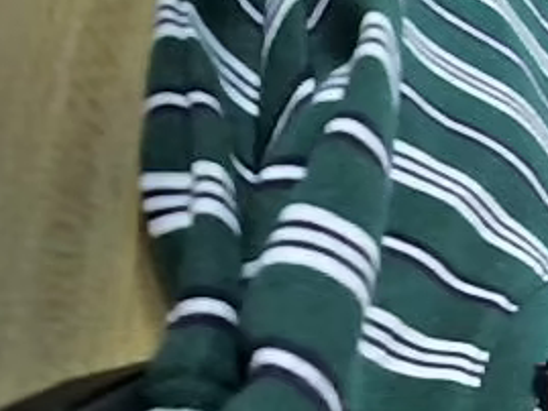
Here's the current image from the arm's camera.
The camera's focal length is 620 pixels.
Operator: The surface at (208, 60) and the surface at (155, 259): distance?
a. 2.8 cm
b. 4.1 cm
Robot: b. 4.1 cm
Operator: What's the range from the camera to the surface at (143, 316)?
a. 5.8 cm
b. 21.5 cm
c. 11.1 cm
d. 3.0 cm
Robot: c. 11.1 cm
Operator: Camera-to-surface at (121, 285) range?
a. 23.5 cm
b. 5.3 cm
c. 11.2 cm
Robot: c. 11.2 cm
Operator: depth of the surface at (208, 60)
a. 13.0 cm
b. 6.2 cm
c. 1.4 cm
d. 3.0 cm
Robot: a. 13.0 cm
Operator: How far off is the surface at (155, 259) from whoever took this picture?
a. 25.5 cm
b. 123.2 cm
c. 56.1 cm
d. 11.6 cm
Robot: d. 11.6 cm
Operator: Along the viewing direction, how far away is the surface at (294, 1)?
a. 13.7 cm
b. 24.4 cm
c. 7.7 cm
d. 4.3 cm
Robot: a. 13.7 cm
